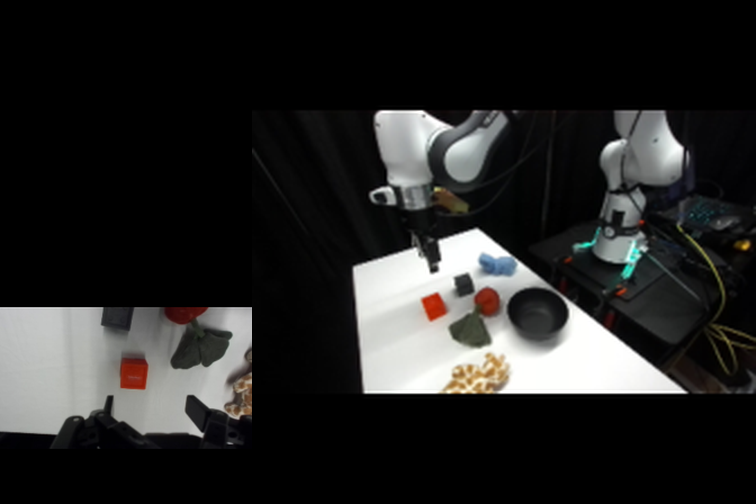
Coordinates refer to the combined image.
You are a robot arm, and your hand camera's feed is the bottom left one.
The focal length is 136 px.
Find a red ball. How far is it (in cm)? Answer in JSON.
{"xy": [184, 313], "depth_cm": 23.0}
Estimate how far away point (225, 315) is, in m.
0.28
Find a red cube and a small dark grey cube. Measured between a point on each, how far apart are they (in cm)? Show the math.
Red cube: at (134, 373), depth ≈ 28.1 cm
Small dark grey cube: at (117, 317), depth ≈ 24.9 cm
Offset in the image plane ≈ 10.5 cm
Depth offset = 28.1 - 24.9 = 3.2 cm
Total distance = sqrt(offset in the image plane^2 + depth offset^2) = sqrt(10.5^2 + 3.2^2) = 11.0 cm
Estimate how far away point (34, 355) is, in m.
0.32
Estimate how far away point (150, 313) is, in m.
0.29
